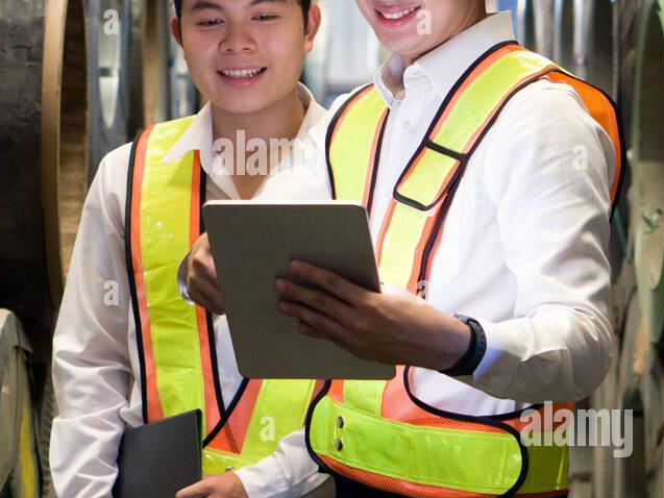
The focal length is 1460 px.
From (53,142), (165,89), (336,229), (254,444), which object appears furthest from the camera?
(165,89)

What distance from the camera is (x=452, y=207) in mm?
1732

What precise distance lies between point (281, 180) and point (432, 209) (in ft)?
1.12

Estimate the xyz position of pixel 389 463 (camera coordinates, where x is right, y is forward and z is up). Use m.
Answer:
(0.07, 1.78, -0.26)

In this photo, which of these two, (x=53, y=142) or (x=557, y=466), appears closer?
(x=557, y=466)

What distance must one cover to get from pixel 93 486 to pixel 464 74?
83cm

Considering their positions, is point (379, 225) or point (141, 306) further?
point (141, 306)

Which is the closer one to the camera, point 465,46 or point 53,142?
point 465,46

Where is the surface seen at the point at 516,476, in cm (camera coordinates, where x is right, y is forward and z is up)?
(22, 173, -27)

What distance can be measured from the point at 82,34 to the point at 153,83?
2194 mm

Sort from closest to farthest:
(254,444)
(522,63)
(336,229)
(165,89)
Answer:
(336,229) → (522,63) → (254,444) → (165,89)

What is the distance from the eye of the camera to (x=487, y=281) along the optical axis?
173 cm

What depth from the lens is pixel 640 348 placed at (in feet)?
13.4

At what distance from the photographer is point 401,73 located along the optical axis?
6.23 ft

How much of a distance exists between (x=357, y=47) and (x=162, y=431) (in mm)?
11949

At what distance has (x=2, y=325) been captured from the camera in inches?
119

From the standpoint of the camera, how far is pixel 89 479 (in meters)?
2.14

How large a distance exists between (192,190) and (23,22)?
117 cm

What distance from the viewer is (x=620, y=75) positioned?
4439mm

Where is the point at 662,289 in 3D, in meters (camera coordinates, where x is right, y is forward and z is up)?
(0.80, 3.55, -0.10)

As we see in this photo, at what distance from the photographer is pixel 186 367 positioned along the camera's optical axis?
220 cm

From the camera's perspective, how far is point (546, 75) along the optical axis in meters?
1.77

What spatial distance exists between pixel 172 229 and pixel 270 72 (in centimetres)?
28
